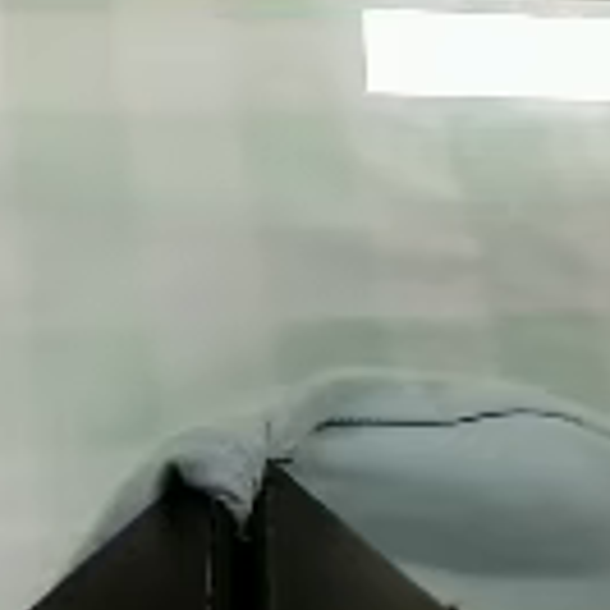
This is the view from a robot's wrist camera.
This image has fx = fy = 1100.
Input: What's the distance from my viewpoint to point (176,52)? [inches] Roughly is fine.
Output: 16
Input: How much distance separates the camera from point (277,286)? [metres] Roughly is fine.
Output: 0.37
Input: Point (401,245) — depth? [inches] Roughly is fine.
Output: 15
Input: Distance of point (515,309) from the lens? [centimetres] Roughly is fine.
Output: 39
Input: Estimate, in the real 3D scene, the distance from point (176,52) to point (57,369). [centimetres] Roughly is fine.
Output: 13
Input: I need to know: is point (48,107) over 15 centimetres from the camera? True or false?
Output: True
